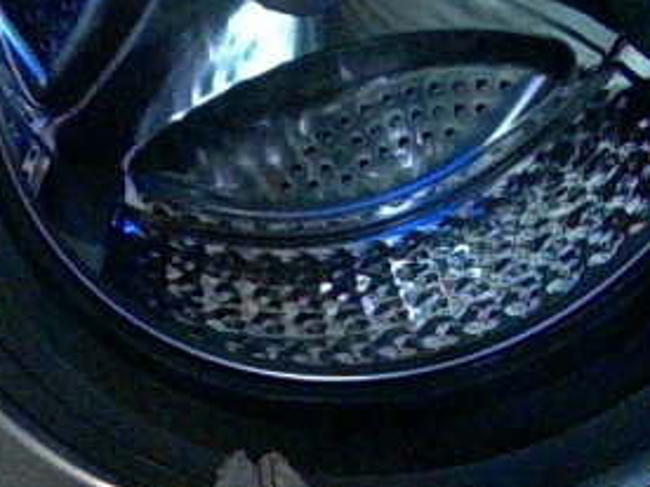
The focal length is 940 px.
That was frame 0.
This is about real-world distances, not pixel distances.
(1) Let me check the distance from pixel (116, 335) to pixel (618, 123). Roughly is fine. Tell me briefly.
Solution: About 48 cm apart.
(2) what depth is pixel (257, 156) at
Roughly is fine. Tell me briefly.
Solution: Around 81 cm.
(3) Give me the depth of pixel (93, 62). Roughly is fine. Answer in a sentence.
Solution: The depth is 75 cm.
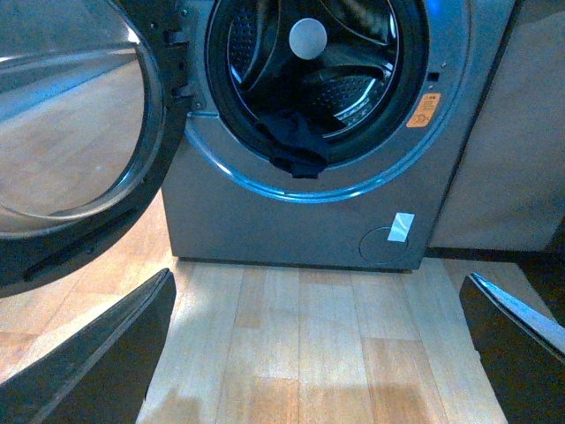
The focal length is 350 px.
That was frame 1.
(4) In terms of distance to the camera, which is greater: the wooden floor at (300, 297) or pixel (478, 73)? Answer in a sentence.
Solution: That's the wooden floor at (300, 297).
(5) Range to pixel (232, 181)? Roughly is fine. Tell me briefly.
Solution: Roughly 77 cm from the viewpoint.
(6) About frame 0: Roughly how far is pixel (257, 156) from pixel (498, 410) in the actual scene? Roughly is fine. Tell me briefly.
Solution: approx 41 cm
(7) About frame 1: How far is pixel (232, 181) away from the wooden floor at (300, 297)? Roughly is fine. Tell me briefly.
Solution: About 31 cm.
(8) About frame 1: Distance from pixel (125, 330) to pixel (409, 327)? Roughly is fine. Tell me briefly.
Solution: Just about 81 cm.
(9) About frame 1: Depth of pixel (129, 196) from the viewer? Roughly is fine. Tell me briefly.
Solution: Estimated at 56 cm.
